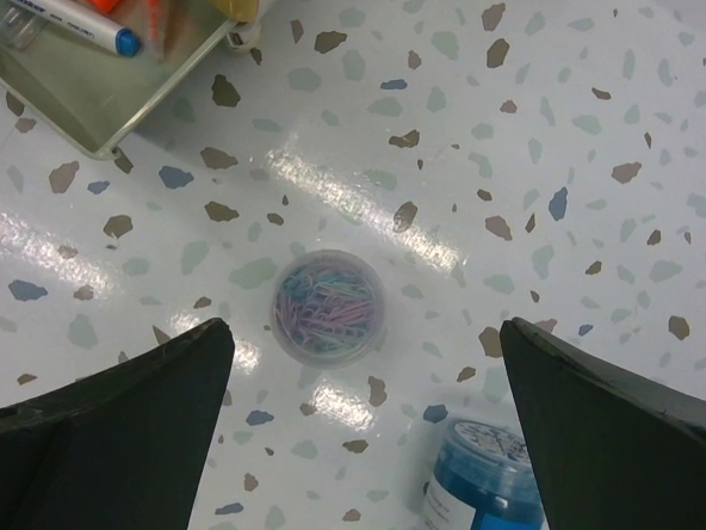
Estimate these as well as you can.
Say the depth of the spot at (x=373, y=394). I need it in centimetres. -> 29.0 centimetres or so.
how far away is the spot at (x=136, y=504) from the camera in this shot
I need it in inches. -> It's roughly 3.6 inches from the lens.
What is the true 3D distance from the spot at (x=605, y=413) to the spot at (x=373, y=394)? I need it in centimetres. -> I get 21.5 centimetres.
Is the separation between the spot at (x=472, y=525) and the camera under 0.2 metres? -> no
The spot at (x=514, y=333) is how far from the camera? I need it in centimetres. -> 13.7 centimetres from the camera.
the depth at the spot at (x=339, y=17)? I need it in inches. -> Approximately 11.0 inches.
